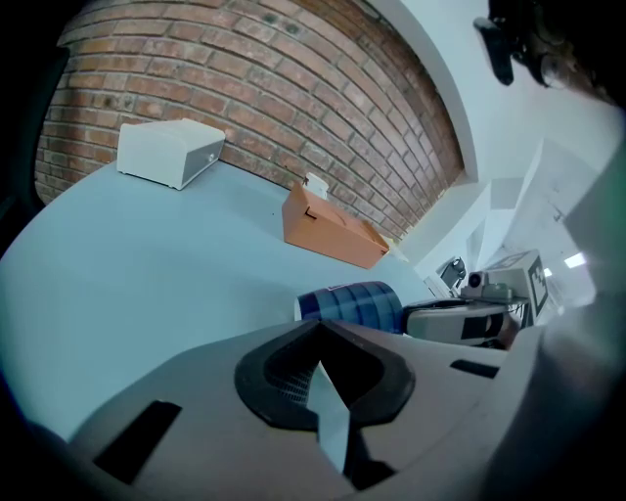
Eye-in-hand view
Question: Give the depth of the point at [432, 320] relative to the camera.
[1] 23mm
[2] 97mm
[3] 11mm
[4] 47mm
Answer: [2] 97mm

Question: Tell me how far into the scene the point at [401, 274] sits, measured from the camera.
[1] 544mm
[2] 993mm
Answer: [1] 544mm

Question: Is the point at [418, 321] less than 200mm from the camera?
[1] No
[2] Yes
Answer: [2] Yes

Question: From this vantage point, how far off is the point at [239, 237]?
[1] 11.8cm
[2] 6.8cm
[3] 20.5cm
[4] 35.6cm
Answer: [3] 20.5cm

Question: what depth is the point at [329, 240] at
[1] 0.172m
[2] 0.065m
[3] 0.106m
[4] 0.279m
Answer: [4] 0.279m

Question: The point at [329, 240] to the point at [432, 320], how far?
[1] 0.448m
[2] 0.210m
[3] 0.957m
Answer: [2] 0.210m

